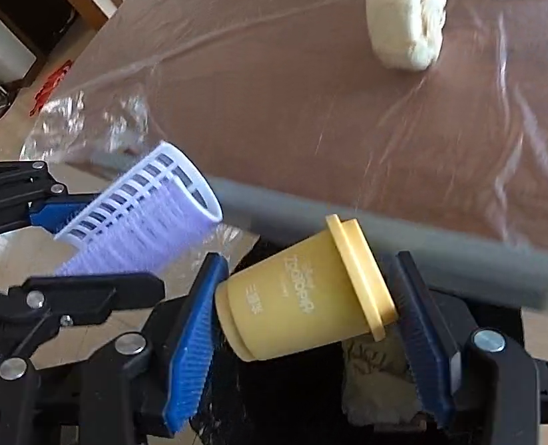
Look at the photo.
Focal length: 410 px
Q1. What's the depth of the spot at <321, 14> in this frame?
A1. about 9.4 in

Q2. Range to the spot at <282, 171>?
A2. about 7.7 in

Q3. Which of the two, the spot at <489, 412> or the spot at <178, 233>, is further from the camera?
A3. the spot at <178, 233>

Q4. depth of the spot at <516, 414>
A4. about 2.2 in

